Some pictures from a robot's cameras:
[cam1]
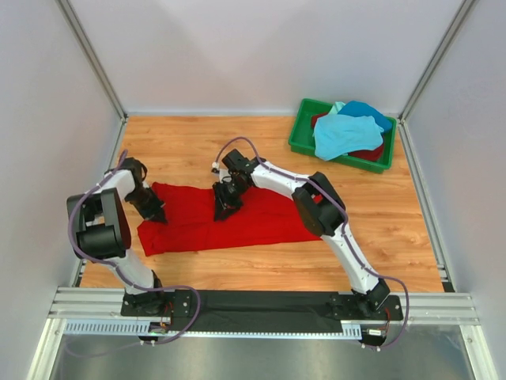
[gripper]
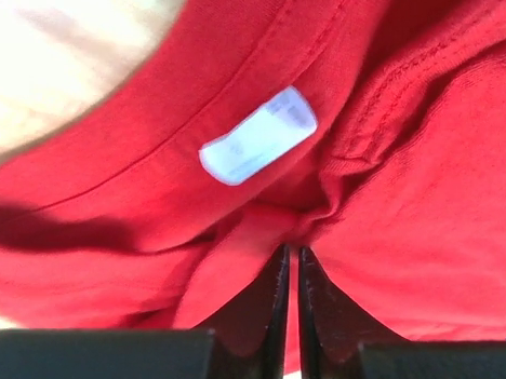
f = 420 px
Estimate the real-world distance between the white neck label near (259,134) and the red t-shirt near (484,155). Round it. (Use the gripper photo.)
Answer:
3 inches
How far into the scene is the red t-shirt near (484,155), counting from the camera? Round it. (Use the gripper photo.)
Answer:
5 inches
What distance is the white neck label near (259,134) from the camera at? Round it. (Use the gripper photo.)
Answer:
4 inches
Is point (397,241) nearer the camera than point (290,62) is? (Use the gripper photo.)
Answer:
no
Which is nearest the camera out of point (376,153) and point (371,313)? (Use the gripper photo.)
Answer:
point (376,153)
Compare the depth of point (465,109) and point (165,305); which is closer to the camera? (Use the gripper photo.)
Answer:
point (465,109)
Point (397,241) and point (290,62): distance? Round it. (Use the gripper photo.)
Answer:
3 inches
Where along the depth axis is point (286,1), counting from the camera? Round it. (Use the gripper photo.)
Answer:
3 inches
